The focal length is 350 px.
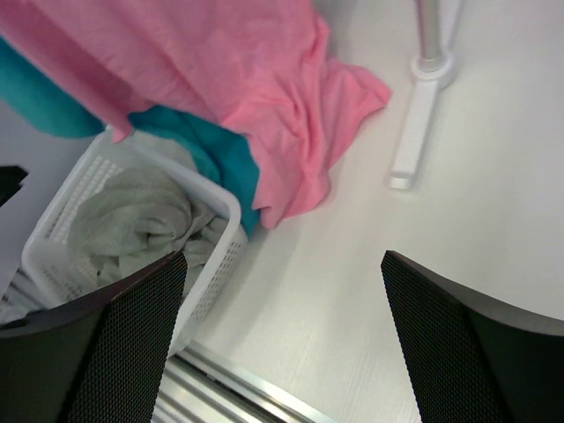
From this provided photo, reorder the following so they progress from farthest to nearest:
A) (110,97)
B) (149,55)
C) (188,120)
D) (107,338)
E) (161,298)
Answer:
(188,120), (110,97), (149,55), (161,298), (107,338)

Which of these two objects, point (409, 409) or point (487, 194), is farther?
point (487, 194)

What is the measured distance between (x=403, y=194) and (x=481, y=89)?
0.576 feet

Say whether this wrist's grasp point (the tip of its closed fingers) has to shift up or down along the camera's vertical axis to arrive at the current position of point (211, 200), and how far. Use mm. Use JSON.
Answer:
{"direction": "up", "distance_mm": 40}

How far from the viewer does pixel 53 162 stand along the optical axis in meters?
0.710

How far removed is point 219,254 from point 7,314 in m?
0.573

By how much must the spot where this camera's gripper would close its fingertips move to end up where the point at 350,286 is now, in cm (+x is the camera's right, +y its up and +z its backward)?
(8.4, -7.1, -28.9)

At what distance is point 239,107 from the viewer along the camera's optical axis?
1.778 ft

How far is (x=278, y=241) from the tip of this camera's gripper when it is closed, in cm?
35.0

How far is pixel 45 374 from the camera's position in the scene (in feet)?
0.210

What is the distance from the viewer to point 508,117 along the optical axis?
427mm

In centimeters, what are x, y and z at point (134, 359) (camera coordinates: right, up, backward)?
(-4.4, -4.3, -10.1)

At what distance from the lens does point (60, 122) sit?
1.507 feet

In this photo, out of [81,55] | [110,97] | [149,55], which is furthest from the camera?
[110,97]

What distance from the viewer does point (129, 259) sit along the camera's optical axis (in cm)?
48.5

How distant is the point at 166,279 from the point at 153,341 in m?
0.022

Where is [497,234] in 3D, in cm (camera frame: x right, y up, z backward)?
(24.3, -2.2, -39.1)

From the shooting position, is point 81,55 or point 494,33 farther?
point 494,33

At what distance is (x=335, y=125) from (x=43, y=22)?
0.359 meters

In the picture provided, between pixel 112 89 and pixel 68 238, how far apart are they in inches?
9.22

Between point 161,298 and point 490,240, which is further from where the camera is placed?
point 490,240

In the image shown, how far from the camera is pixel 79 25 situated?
38.0 centimetres

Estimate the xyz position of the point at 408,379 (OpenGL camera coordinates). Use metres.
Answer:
(0.137, -0.182, -0.380)

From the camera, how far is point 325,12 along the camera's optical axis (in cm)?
60.4

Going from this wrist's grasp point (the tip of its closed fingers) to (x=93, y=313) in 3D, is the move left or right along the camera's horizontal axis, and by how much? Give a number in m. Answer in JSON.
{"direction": "left", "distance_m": 0.045}

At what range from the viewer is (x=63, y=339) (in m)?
0.069

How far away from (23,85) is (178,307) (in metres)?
0.445
